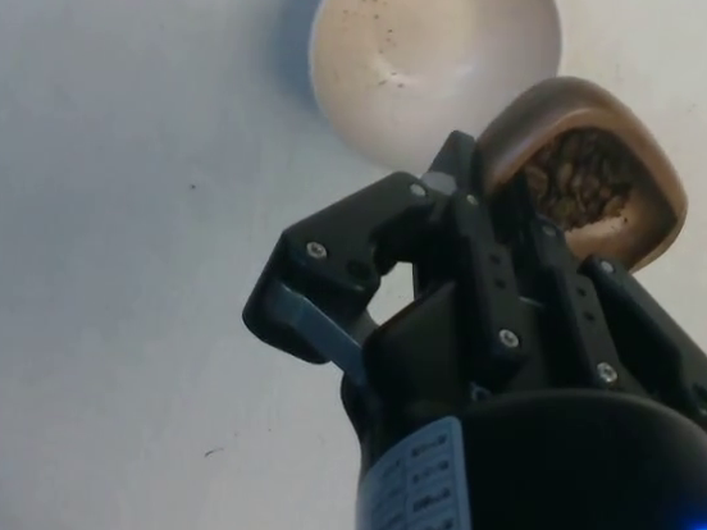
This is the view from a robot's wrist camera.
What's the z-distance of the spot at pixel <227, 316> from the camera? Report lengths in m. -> Maybe 0.504 m.
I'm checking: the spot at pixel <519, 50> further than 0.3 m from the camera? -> yep
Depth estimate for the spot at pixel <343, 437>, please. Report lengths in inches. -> 22.7 in or so.
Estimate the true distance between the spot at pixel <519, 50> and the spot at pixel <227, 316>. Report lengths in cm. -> Straight line: 24.4 cm.
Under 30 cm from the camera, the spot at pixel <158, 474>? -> nope
